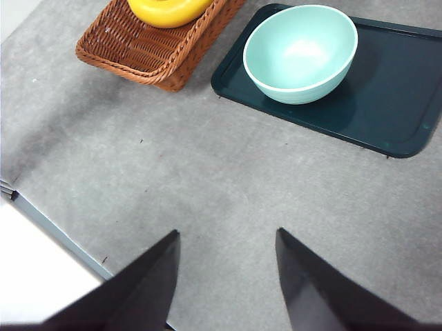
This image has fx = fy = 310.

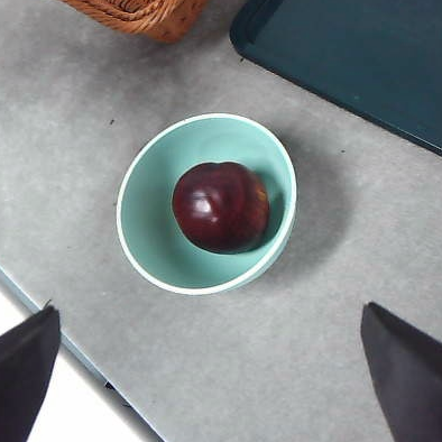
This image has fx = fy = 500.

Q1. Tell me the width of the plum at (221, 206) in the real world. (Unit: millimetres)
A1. 63 mm

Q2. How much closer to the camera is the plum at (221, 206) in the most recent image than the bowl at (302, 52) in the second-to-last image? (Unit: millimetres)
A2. 80 mm

